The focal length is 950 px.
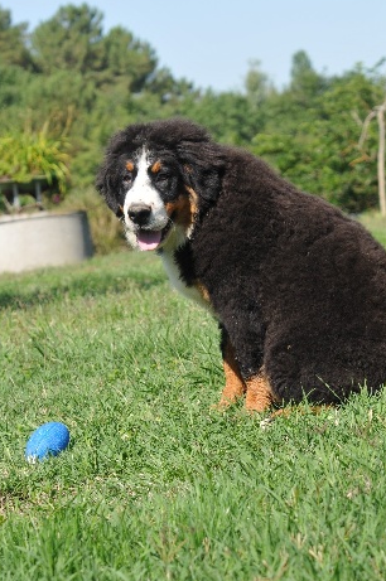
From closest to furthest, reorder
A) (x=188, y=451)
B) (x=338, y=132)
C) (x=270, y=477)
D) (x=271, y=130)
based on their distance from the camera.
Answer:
(x=270, y=477), (x=188, y=451), (x=338, y=132), (x=271, y=130)

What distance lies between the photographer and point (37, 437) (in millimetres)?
4914

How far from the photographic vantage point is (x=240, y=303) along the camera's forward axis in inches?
194

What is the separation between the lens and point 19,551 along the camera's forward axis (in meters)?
3.34

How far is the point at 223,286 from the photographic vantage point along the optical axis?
4948 millimetres

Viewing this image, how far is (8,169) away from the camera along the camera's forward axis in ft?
69.3

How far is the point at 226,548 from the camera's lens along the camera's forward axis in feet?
9.78

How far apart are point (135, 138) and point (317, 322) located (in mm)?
1391

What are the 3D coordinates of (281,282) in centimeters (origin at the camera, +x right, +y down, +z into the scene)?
(45, -4, 485)

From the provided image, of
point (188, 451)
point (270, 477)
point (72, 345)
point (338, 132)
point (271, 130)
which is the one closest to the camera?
point (270, 477)

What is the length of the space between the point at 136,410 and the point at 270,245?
1.21 m

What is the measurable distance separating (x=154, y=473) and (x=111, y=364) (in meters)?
2.13

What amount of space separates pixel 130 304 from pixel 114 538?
5.82 m

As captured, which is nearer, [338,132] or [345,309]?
[345,309]

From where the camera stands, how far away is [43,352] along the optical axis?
23.3 ft

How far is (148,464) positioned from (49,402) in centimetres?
153

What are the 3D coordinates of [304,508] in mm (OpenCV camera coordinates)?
(378, 738, 3212)

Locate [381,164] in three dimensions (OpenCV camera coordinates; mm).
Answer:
(4173, -2792, 21050)

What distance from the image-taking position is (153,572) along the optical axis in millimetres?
2933

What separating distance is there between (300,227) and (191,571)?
7.91 ft

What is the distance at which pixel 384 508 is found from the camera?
10.3 feet

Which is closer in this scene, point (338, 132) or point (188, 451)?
point (188, 451)

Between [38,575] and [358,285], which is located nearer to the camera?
[38,575]
